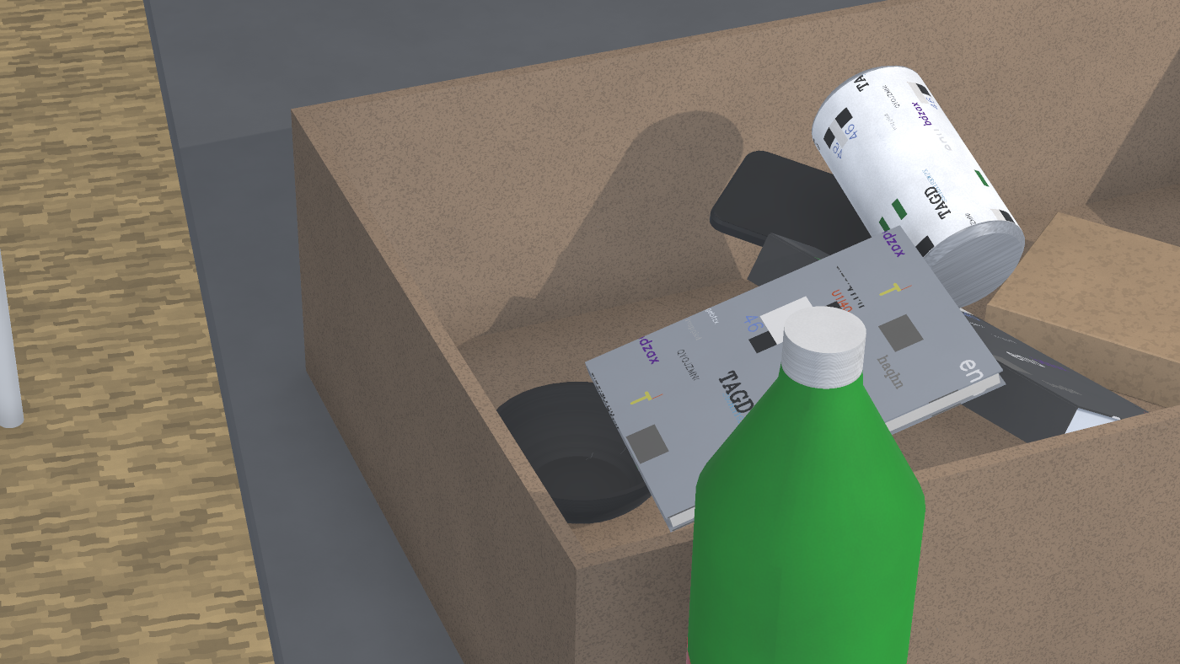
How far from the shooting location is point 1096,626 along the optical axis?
116.7 cm

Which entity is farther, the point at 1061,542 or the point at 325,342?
the point at 325,342

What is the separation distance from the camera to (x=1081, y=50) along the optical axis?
149.9 cm

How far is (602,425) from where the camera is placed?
134.5 cm

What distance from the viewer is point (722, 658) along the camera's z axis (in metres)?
0.96

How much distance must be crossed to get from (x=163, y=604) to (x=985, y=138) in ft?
4.28

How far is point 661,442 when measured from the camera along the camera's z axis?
119.1 cm

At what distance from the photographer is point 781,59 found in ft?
4.64

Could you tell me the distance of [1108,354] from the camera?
1396 millimetres

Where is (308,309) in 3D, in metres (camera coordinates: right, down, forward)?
(-0.155, -0.012, 1.376)

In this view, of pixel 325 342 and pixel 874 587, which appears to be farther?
pixel 325 342

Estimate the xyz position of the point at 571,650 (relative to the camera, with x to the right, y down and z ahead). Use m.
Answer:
(-0.008, 0.133, 1.046)

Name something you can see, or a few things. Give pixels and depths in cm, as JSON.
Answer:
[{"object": "book", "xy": [739, 354], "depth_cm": 121.9}]

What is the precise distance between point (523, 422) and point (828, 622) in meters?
0.42

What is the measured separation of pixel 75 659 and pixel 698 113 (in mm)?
1295

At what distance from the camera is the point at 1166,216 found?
5.121 ft

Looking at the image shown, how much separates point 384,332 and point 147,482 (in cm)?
154.5

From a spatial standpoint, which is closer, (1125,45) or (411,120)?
(411,120)
